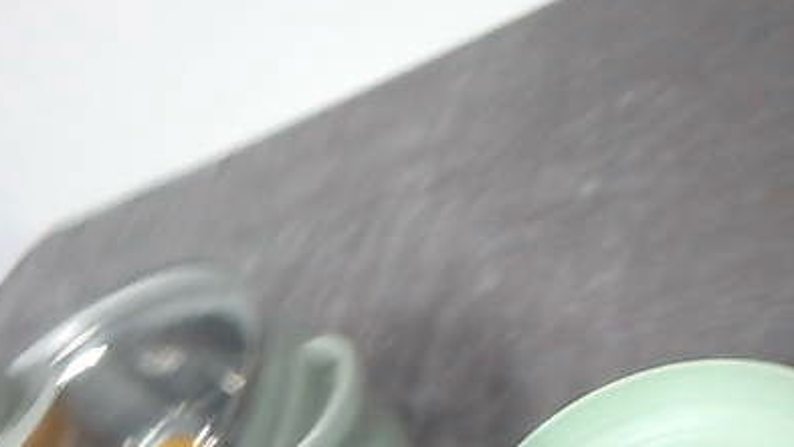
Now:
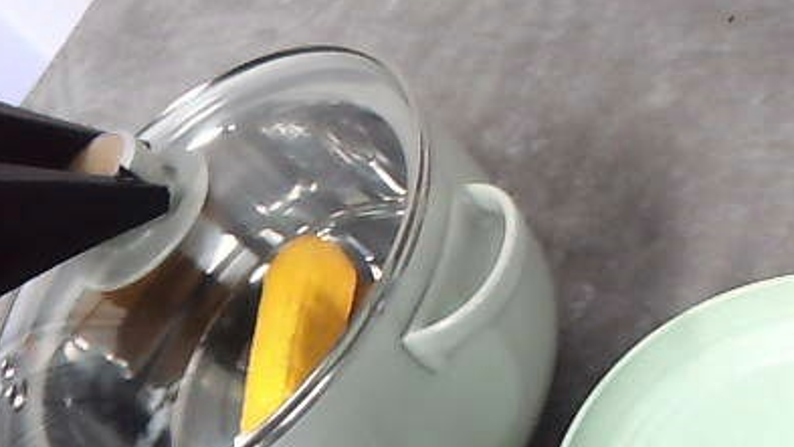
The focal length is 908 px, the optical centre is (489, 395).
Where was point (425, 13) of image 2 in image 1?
[278, 266]
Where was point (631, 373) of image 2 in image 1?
out of view
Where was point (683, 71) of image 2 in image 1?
[502, 261]
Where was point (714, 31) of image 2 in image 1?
[521, 226]
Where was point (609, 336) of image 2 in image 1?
out of view
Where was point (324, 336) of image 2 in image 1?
out of view
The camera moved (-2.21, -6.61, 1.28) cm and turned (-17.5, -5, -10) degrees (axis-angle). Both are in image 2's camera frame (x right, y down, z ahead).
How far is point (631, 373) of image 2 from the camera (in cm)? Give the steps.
Same point in image 1: out of view, so can't triangulate
Depth ≈ 39.7 cm
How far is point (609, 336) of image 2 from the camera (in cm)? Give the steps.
Same point in image 1: out of view, so can't triangulate
Depth ≈ 44.2 cm
